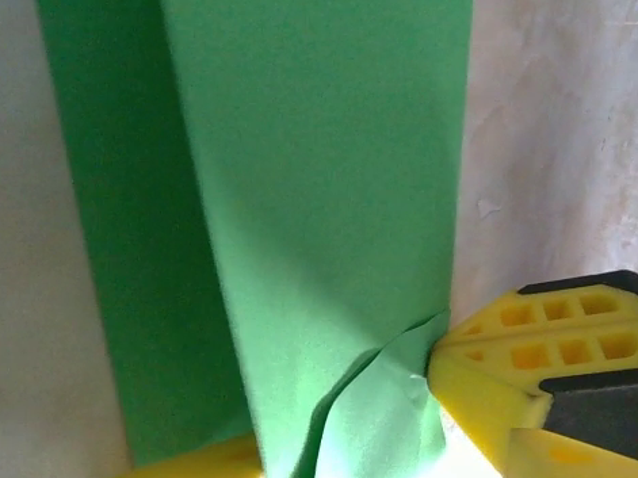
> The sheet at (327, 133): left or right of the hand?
Left.
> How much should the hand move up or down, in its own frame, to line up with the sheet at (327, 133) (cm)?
4.9 cm up.
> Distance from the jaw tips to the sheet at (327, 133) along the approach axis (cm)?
Roughly 3.4 cm.
